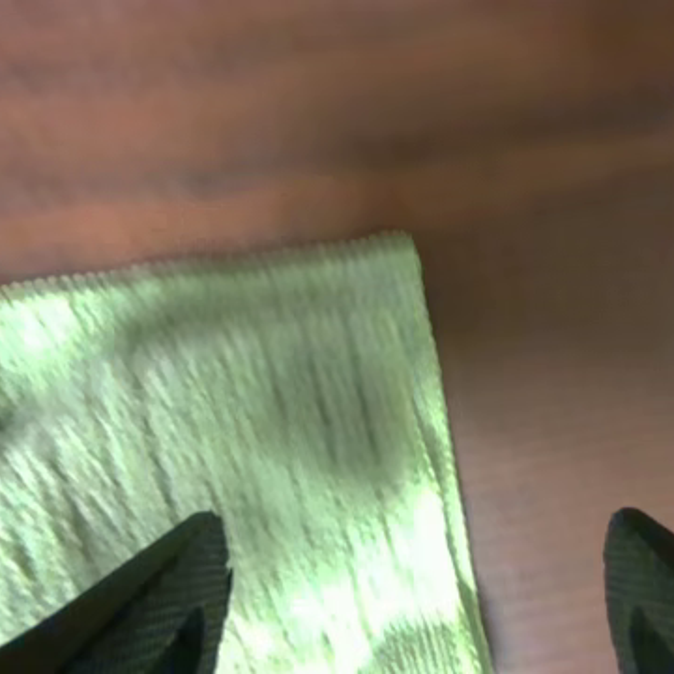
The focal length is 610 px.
Range to the cloth at (53, 412)? Use mm. No need to be exact. Format: JSON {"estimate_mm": 141}
The cloth at (53, 412) sits on which side of the fingers, left or right? Format: JSON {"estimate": "left"}
